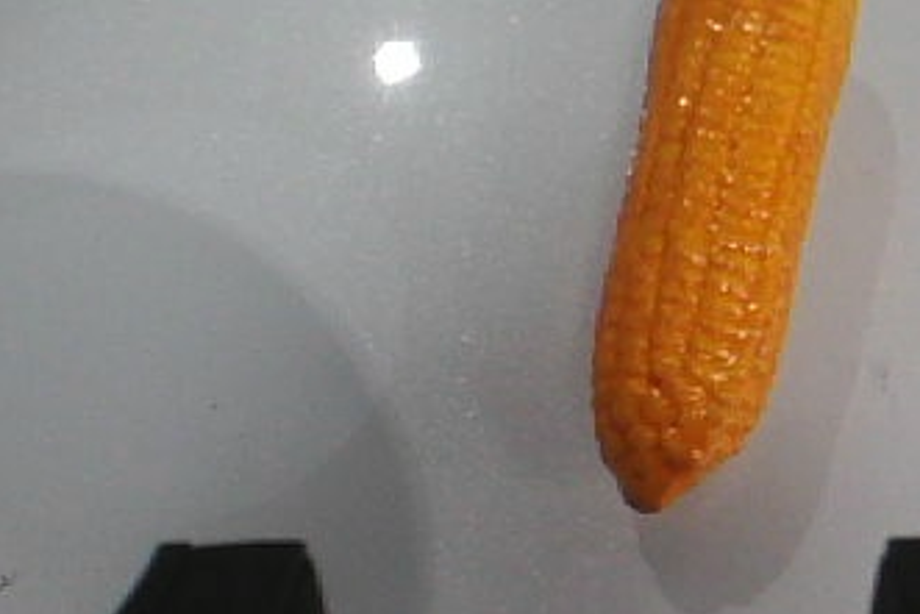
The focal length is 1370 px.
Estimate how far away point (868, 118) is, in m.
0.328
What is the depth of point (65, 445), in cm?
31.4
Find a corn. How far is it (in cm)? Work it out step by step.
Pixel: (749, 65)
Edge pixels: (625, 193), (805, 228)
Size in the image = sqrt((805 - 625)^2 + (228 - 193)^2) = 183 px
Actual size: about 3.8 cm
Distance from the camera = focal length * actual size / size in the image = 1370 * 3.8 / 183 = 28.4 cm
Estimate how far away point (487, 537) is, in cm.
29.8
